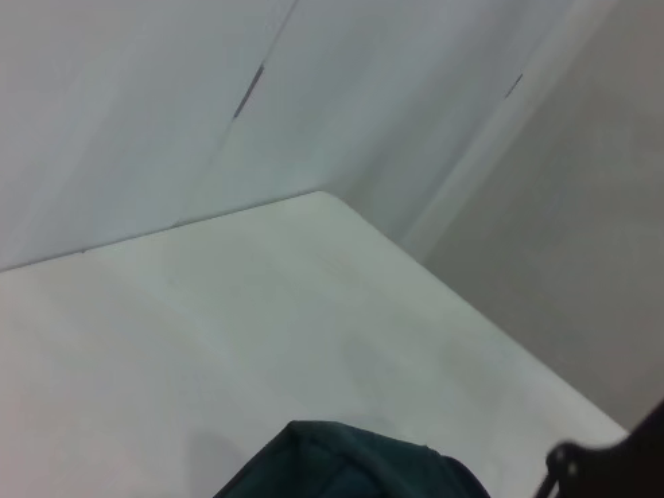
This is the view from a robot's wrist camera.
[request] Say whether the point at (446, 333) is located less than 50 cm from the camera that shot this.
[reply] No.
[request] Can you tell me which is farther away, the point at (529, 72) or the point at (476, 181)?
[reply] The point at (476, 181) is deeper.
[request] quick q: the point at (609, 32) farther from cam than the point at (278, 224)?
[reply] Yes.
[request] How far into the scene is the point at (364, 295), counting from the camera in cm?
[reply] Around 74 cm.
[request] Depth reading at the point at (158, 446) in cm?
[reply] Close to 46 cm.
[request] How far apart are the point at (278, 224) and the point at (476, 181) in real space, point to point in cm?
[reply] That's roughly 96 cm.
[request] What is the distance between the point at (446, 333) and the point at (158, 446), measured point to point in cm?
[reply] Straight line: 38 cm.
[request] Give me the direct distance from the point at (609, 32) to the point at (529, 72). [cm]
[reply] Looks like 33 cm.
